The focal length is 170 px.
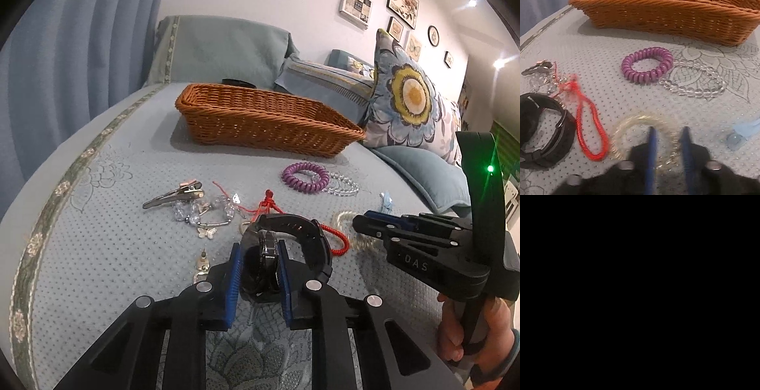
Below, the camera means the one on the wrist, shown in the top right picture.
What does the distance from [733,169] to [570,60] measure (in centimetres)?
22.0

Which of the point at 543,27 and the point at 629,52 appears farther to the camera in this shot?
the point at 543,27

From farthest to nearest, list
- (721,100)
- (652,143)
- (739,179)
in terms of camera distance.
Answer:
(721,100)
(652,143)
(739,179)

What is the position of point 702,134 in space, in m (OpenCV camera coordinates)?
(0.048, 0.029, 0.124)

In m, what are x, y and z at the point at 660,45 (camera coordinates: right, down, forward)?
(0.025, -0.065, 0.208)

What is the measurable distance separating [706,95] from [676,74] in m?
0.038

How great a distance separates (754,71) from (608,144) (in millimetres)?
172

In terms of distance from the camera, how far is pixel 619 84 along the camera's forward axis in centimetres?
17.2

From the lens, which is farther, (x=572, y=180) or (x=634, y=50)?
(x=634, y=50)

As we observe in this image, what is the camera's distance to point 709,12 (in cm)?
15.1

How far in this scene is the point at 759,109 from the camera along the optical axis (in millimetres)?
130

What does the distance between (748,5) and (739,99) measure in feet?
0.582

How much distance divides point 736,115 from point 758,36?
18.2cm

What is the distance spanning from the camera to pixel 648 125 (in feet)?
0.446

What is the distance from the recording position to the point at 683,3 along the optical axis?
0.155m

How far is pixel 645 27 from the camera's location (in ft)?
0.745

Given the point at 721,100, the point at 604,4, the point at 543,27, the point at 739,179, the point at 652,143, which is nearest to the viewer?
the point at 739,179

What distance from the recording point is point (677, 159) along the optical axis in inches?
4.51

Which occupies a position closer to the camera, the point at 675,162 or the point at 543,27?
the point at 675,162

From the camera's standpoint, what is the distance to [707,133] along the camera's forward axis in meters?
0.124

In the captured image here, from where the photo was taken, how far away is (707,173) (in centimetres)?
7.2

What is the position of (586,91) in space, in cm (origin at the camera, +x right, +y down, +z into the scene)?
(-5.6, -0.6, 17.2)

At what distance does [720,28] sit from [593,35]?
0.188 m
